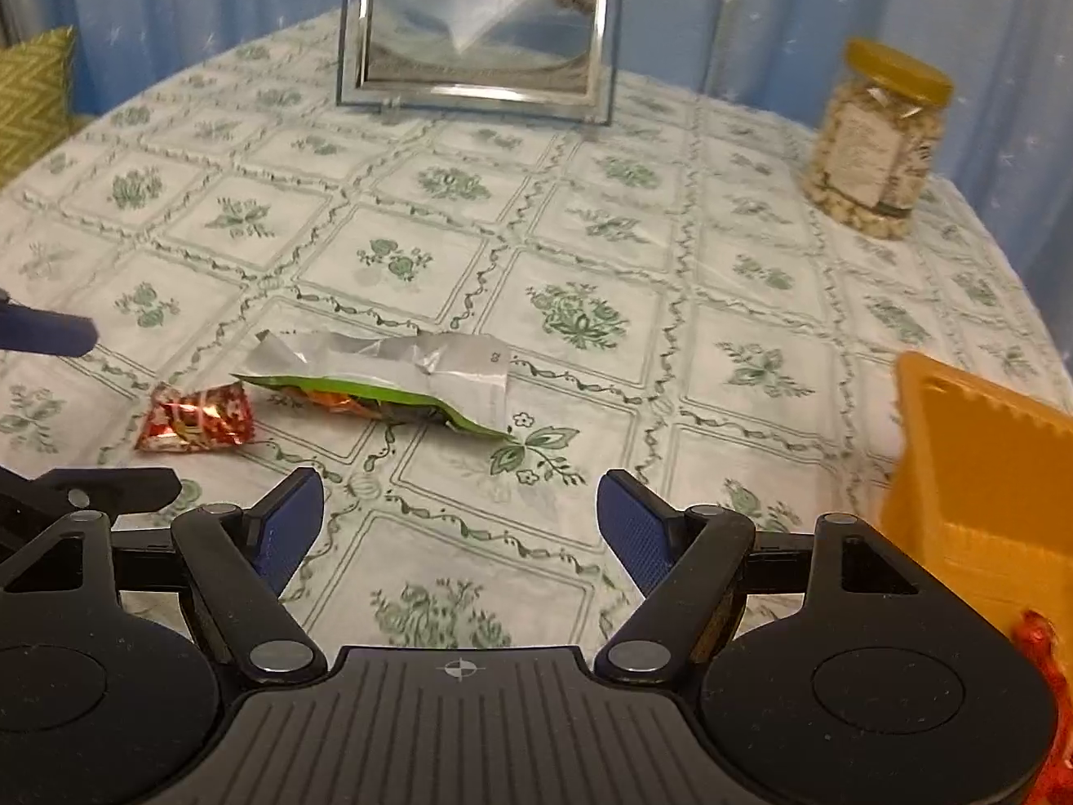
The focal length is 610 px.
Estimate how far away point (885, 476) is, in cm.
23.2
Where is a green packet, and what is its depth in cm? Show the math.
Pixel: (450, 379)
Endpoints: (251, 351), (506, 387)
Span in the image = sqrt((506 - 251)^2 + (387 - 351)^2) = 258 px
True span ≈ 10.5 cm
Depth = focal length * true span / span in the image = 610 * 10.5 / 258 = 24.8 cm
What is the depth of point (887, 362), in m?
0.288
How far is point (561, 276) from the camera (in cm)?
32.4
